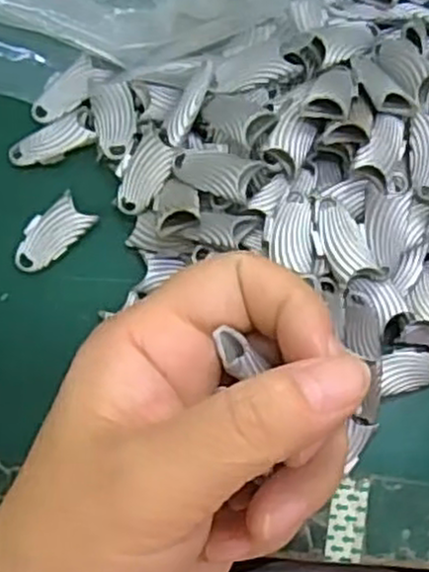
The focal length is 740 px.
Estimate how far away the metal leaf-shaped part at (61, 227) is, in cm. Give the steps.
Edges: (15, 266), (76, 209)
Actual size ≈ 2.9 cm
Size in the image = √((76 − 15)² + (266 − 209)²) = 83 px
Depth = focal length × actual size ÷ size in the image = 740 × 2.9 ÷ 83 = 25.9 cm
